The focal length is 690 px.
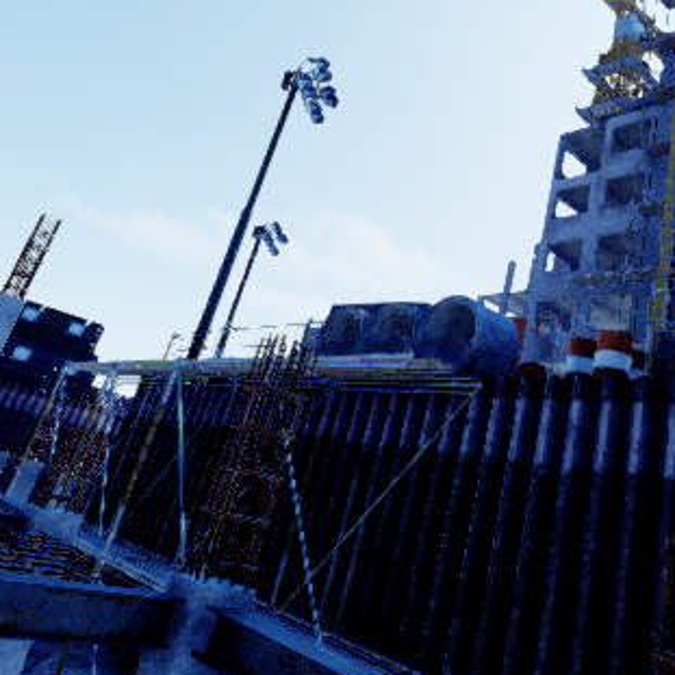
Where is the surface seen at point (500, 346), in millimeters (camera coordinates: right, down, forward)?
(3020, 143, 12680)

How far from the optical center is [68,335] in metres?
50.4

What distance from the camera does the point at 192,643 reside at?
7.03 m

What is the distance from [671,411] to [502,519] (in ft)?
9.59

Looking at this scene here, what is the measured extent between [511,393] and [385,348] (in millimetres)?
4991

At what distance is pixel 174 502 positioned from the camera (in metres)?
18.1

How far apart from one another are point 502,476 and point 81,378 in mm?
41938

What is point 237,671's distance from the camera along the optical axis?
6632 mm

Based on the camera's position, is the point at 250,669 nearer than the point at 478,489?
Yes

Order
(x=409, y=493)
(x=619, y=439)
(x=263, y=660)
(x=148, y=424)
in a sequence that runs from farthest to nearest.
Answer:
(x=148, y=424)
(x=409, y=493)
(x=619, y=439)
(x=263, y=660)

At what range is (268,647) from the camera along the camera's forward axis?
640cm

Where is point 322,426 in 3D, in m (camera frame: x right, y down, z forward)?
(-0.17, 1.59, 14.11)

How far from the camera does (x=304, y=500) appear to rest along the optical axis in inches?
555

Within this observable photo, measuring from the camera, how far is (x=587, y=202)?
151ft

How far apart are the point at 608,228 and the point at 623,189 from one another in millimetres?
4881

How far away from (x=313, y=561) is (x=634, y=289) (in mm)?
29802

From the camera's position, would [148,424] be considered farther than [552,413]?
Yes

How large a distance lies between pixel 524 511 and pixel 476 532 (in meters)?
0.81

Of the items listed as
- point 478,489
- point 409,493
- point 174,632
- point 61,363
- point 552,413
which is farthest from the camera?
point 61,363

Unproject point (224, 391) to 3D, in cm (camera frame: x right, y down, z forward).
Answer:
(-255, 115, 1821)

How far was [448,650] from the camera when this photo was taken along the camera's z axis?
10.2m

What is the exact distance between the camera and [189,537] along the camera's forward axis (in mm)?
17138

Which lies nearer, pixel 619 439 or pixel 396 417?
pixel 619 439
